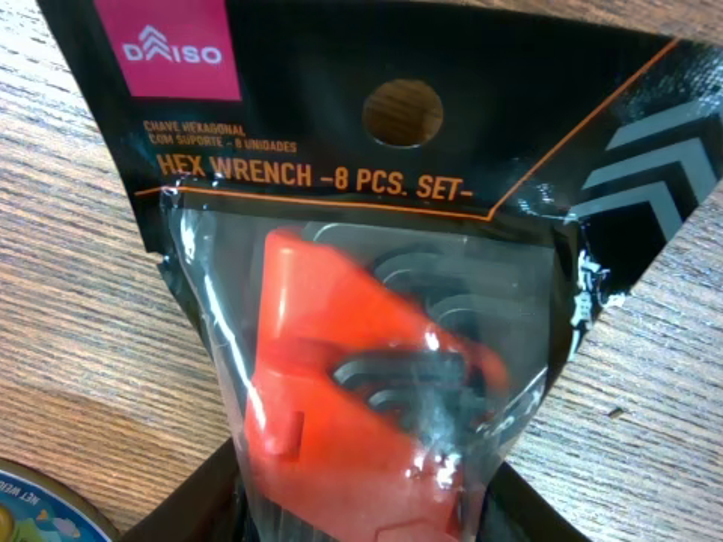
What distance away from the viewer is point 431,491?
0.072 meters

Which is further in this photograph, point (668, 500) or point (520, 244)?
point (668, 500)

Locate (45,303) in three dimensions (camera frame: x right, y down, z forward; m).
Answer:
(-0.060, 0.006, 0.092)

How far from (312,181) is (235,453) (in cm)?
4.5

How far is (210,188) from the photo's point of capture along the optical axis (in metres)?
0.075

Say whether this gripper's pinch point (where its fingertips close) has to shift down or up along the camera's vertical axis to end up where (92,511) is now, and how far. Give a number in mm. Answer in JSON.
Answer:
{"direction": "down", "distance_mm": 20}

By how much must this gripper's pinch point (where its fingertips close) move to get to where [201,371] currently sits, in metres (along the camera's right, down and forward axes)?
(-0.031, -0.015, 0.001)

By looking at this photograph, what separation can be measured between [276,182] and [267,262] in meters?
0.012

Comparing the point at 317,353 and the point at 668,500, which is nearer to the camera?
the point at 317,353

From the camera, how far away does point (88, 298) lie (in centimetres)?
9.1

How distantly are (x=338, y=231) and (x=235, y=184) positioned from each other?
17mm

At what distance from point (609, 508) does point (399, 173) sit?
3.38 inches

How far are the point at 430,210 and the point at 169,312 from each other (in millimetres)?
53

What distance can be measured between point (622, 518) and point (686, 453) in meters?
0.020

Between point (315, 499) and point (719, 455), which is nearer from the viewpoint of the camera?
point (315, 499)

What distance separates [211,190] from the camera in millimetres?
75

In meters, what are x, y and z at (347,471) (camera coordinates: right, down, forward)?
(-0.002, 0.029, 0.071)

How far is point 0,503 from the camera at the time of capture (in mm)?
98

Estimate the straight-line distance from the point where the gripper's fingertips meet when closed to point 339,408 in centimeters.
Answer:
2.7

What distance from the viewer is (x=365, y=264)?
0.246ft

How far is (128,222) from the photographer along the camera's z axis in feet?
0.282

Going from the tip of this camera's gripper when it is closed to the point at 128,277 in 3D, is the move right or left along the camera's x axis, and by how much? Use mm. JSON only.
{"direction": "left", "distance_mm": 42}

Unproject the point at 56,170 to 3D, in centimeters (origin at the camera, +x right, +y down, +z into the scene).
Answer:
(-5.3, -1.7, 8.3)

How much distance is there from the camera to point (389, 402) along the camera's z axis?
0.073 m

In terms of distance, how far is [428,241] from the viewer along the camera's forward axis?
7.5 cm
